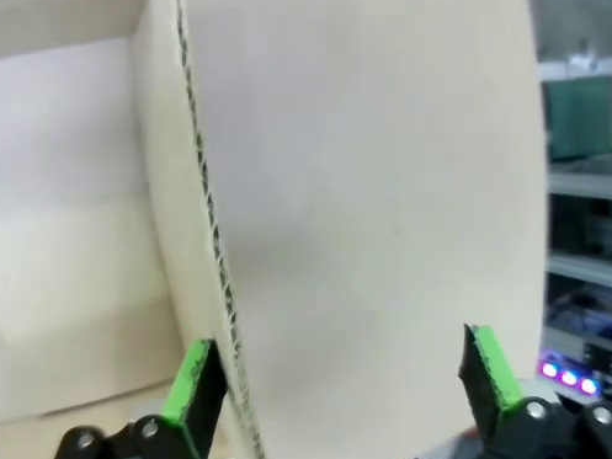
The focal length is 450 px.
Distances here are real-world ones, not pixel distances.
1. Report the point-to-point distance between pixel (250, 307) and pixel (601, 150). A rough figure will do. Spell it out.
Sixty-eight inches.
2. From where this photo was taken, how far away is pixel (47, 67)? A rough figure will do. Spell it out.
Nine inches.
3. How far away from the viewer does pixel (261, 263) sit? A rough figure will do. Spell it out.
Thirteen inches.
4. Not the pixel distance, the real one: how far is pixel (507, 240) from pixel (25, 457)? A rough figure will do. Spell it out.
Nineteen inches.
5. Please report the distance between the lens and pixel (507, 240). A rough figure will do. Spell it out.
Eighteen inches.
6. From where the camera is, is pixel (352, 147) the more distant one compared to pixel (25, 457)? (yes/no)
Yes.
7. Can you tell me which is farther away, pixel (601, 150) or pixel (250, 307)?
Pixel (601, 150).
